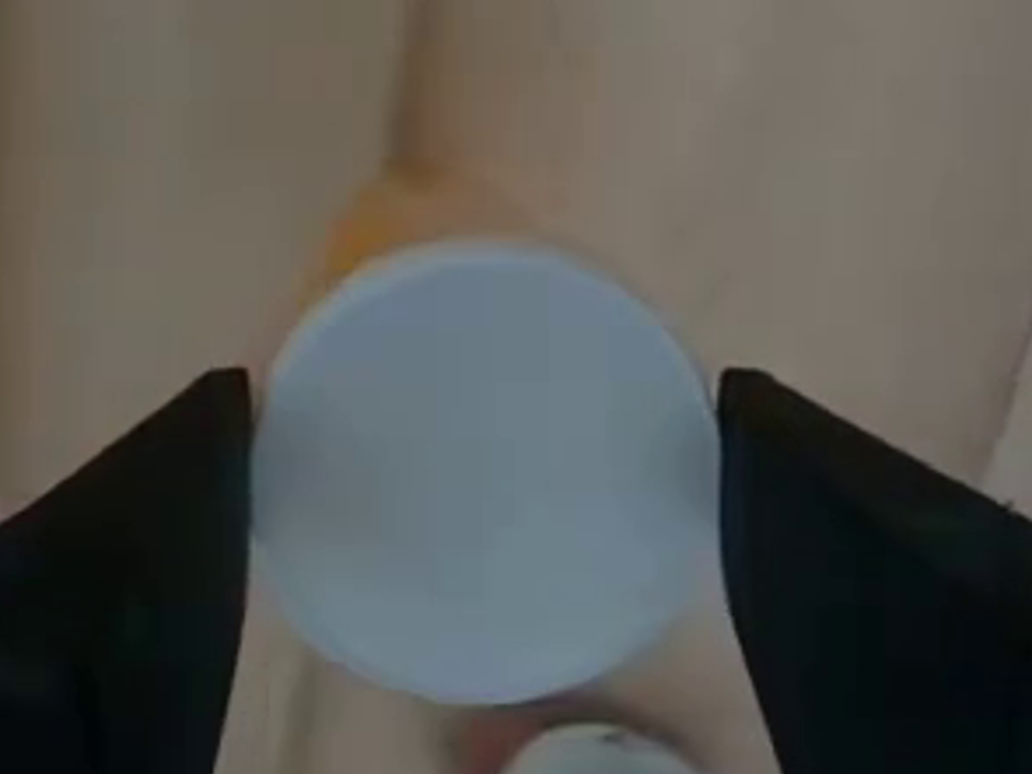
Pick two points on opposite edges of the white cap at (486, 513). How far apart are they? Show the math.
Actual span ≈ 4.4 cm
Edges: (486, 243), (486, 702)
Span in pixels = 702 - 243 = 459 px
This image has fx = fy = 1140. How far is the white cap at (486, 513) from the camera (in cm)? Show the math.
Distance = focal length × actual span / span in pixels = 1140 × 4.4 / 459 = 10.9 cm
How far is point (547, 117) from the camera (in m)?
0.21
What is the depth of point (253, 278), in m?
0.22
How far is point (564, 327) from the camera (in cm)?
9.9
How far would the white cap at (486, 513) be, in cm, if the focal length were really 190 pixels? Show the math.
Distance = focal length × actual span / span in pixels = 190 × 4.4 / 459 = 1.8 cm
